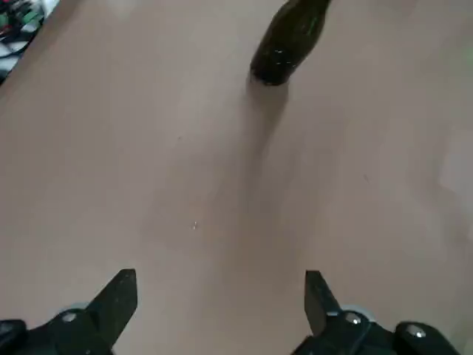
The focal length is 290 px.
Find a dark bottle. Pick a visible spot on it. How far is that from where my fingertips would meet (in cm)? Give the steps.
Where the fingertips would meet: at (222, 274), depth ~ 15.6 cm
Dark bottle: at (285, 45), depth ~ 47.0 cm
Ahead = object depth - fingertip depth = 47.0 - 15.6 = 31.4 cm
Right of the fingertips ~ 8.7 cm
Down from the fingertips ~ -27.5 cm
Total distance = sqrt(ahead**2 + right**2 + down**2) = sqrt(31.4**2 + 8.7**2 + (-27.5)**2) = 42.6 cm
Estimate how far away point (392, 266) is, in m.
0.599
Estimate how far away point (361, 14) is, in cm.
67.8
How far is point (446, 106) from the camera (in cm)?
69.6
